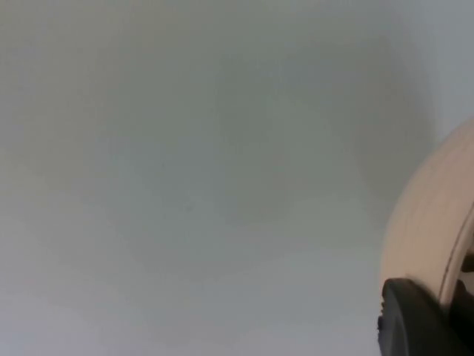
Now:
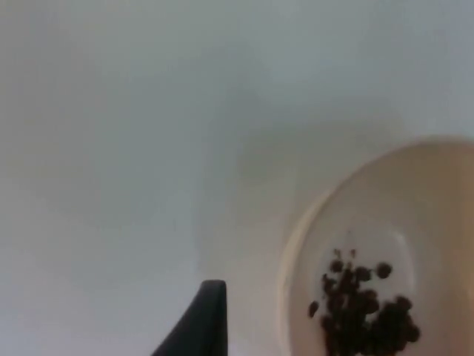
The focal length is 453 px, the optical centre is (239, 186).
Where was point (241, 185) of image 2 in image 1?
[234, 127]
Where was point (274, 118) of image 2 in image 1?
[270, 54]
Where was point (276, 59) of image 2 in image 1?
out of view
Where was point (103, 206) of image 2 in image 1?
[85, 146]
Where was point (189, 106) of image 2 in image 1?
[177, 38]
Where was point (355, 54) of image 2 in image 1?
out of view
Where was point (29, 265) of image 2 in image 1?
[7, 207]
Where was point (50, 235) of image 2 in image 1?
[28, 176]
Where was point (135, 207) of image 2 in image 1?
[119, 148]
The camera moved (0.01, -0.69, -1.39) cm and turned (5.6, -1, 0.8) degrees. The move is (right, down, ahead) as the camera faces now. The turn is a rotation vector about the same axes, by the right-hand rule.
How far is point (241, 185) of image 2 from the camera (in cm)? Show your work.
In image 1: (234, 127)
Lens distortion: small
Without the rotation = (234, 127) rotated by (-5.6, 1, -0.8) degrees = (241, 172)
Disparity in y = 172 - 185 = -13 px
Pixels from centre = 172 - 186 = -14 px
Depth = (focal length · move down - pixels from centre · move ahead) / disparity = (453 · (-0.69) - (-14) · (-1.39)) / (-13) = (-312.57 - 19.46) / (-13) = -332.03 / (-13) = 25.5 cm
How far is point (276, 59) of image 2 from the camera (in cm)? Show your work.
In image 1: out of view, so can't triangulate
Depth ≈ 25.4 cm
